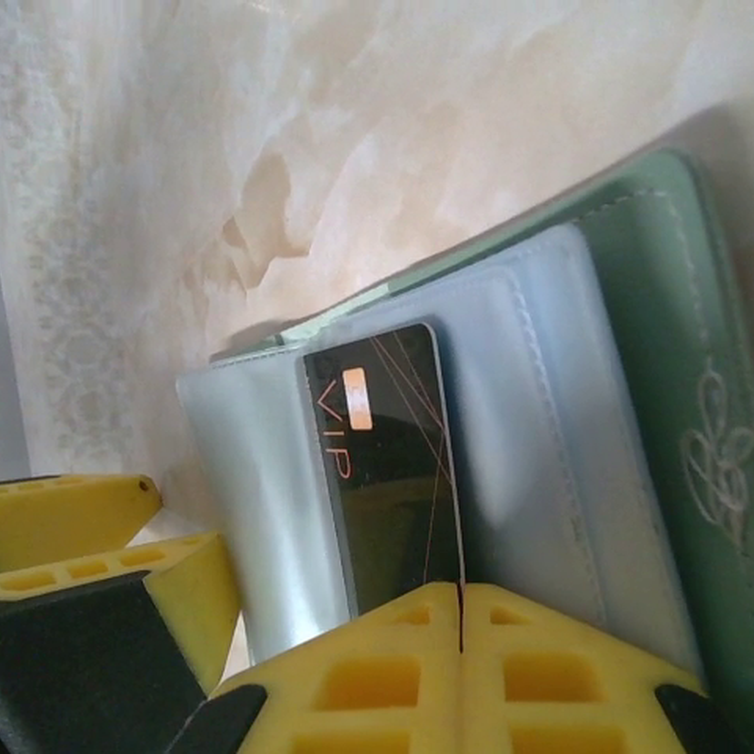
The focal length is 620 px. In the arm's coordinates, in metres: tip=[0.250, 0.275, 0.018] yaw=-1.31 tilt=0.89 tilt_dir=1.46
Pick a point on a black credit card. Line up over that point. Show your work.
Black credit card: pixel (385, 472)
Going straight down, the gripper lands at: (507, 596)
Error right in the image ≈ -0.025 m
Error up in the image ≈ 0.016 m
Image right, in the arm's axes = (cos(yaw), sin(yaw)) = (cos(-1.31), sin(-1.31)) = (0.258, -0.966)
Image up, in the arm's axes = (-sin(yaw), cos(yaw)) = (0.966, 0.258)
Move = error right × image right + error up × image up = -0.025 × (0.258, -0.966) + 0.016 × (0.966, 0.258) = (0.009, 0.028) m
Goal = tip + move = (0.250, 0.275) + (0.009, 0.028) = (0.259, 0.303) m
Length of the move = √(0.009² + 0.028²) = 0.029 m
Lined up already (within 0.02 m)? 0.029 ≥ 0.02, so no
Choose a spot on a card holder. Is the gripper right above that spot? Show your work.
Card holder: pixel (673, 362)
Going straight down, the gripper lands at: (507, 596)
Error right in the image ≈ 0.029 m
Error up in the image ≈ 0.041 m
Image right, in the arm's axes = (cos(yaw), sin(yaw)) = (cos(-1.31), sin(-1.31)) = (0.258, -0.966)
Image up, in the arm's axes = (-sin(yaw), cos(yaw)) = (0.966, 0.258)
Move = error right × image right + error up × image up = 0.029 × (0.258, -0.966) + 0.041 × (0.966, 0.258) = (0.047, -0.017) m
Goal = tip + move = (0.250, 0.275) + (0.047, -0.017) = (0.297, 0.258) m
Length of the move = √(0.047² + (-0.017)²) = 0.050 m
Lined up (within 0.02 m)? 0.050 ≥ 0.02, so no
